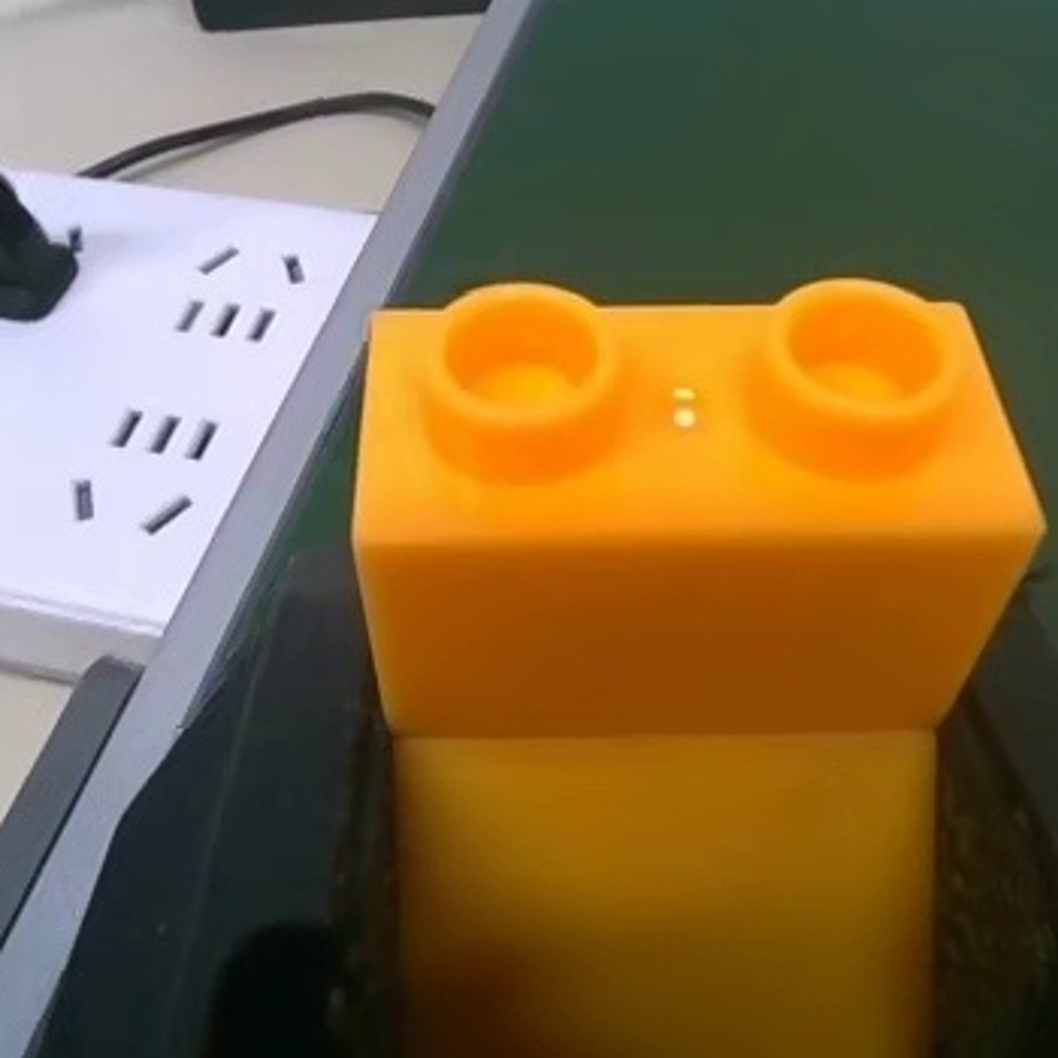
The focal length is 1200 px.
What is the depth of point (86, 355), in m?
0.20
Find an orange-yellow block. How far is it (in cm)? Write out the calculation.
Pixel: (648, 521)
Edge pixels: (354, 515), (1034, 503)
Apparent size = sqrt((1034 - 354)^2 + (515 - 503)^2) = 680 px
Physical size: about 3.6 cm
Depth = focal length * physical size / apparent size = 1200 * 3.6 / 680 = 6.4 cm
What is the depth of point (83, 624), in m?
0.17
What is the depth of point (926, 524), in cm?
6.2
